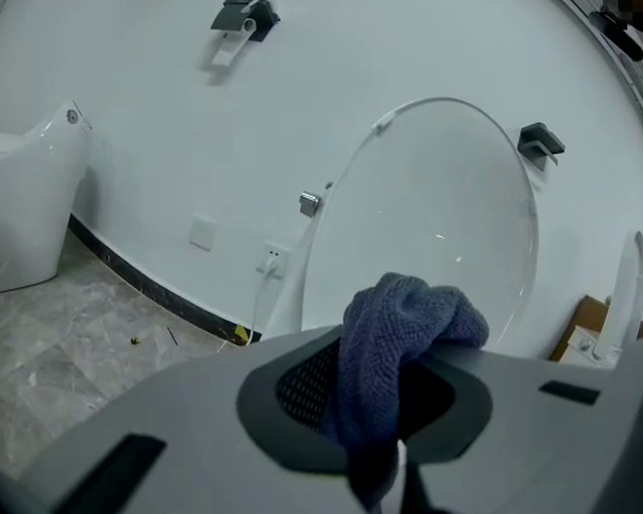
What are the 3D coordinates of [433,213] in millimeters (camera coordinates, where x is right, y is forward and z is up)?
(146, 227, 56)

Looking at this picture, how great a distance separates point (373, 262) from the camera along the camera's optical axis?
0.758ft

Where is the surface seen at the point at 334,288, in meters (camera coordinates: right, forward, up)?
(0.015, 0.231, -0.038)

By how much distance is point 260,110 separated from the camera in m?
0.488

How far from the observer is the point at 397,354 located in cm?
6.5

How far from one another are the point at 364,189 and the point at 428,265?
0.419 ft

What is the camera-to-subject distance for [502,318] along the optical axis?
0.224m

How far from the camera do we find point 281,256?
1.913ft

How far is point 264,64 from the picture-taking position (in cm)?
44.7

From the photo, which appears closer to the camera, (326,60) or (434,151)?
(434,151)

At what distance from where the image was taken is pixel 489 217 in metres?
0.221

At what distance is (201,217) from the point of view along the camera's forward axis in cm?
58.4

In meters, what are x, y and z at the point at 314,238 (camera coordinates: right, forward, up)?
(-0.008, 0.227, 0.022)

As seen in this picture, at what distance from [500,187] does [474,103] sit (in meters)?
0.478

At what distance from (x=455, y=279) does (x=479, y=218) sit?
0.320ft

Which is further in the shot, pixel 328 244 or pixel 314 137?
pixel 314 137

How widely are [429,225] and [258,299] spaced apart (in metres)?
0.551

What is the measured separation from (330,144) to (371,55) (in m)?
0.327

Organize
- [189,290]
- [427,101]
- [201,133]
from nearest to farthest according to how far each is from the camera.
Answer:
[427,101] → [201,133] → [189,290]

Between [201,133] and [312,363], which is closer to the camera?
[312,363]

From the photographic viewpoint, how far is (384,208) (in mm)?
227

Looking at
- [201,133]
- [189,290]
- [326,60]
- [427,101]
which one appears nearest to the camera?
[427,101]

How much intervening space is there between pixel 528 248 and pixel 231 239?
713 millimetres
